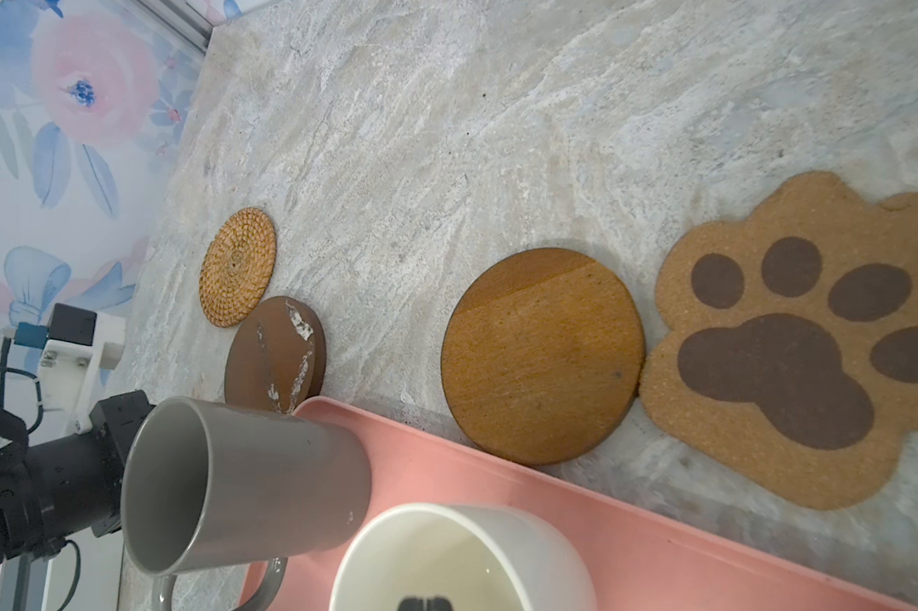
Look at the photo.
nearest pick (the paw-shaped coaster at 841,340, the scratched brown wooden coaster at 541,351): paw-shaped coaster
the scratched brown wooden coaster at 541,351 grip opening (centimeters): 10.7
